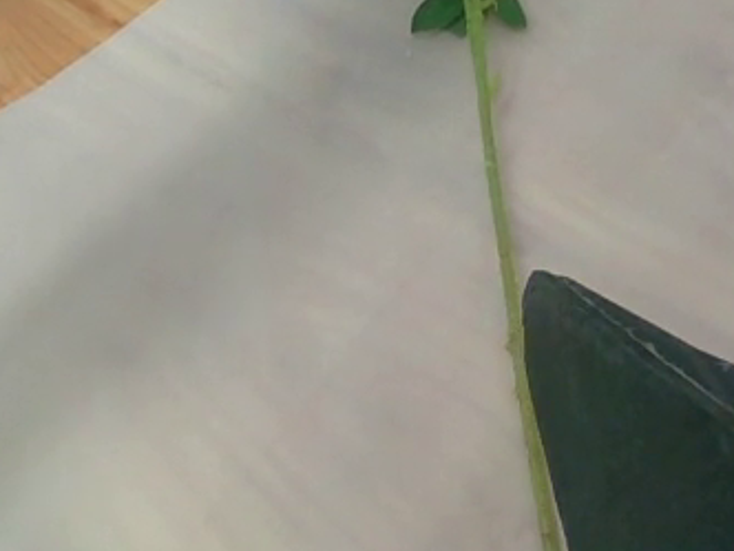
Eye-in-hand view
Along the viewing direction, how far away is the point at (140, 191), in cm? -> 46.5 centimetres
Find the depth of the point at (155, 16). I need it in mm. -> 526 millimetres
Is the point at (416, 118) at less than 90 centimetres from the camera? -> yes
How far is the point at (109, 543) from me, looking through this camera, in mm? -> 380 millimetres
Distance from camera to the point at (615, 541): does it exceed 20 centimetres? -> no
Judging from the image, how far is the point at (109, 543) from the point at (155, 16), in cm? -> 29.5 centimetres
